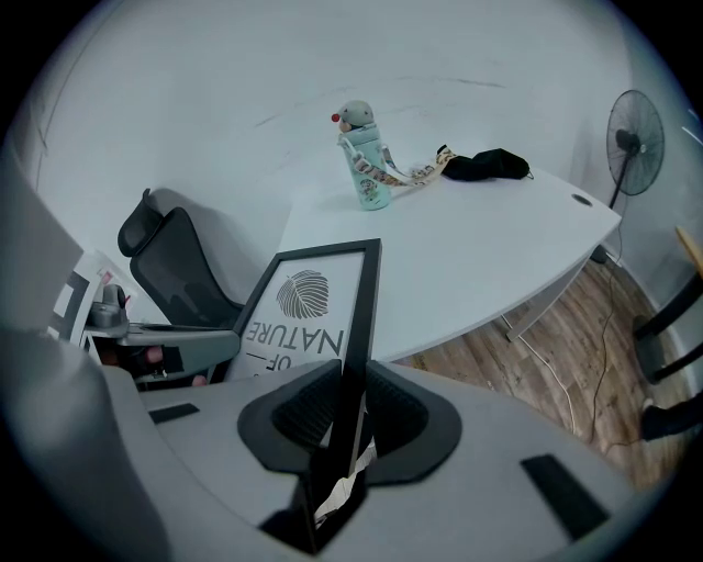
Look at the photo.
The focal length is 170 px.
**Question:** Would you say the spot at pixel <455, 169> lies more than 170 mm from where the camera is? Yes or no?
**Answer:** Yes.

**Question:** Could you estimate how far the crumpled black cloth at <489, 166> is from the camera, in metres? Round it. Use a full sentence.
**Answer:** The distance from the camera to the crumpled black cloth at <489, 166> is 0.30 m.

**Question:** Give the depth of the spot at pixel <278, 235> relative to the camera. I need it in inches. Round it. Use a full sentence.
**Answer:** The spot at pixel <278, 235> has a depth from the camera of 26 in.

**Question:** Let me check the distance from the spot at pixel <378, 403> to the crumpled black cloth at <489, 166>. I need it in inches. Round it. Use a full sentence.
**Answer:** The distance from the spot at pixel <378, 403> to the crumpled black cloth at <489, 166> is 21 in.

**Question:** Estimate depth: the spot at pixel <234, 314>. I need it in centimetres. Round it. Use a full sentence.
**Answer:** Relative to the camera, the spot at pixel <234, 314> sits at a depth of 57 cm.

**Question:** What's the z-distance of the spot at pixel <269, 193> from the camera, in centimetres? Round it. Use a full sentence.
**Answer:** From the viewpoint of this photo, the spot at pixel <269, 193> is 54 cm away.

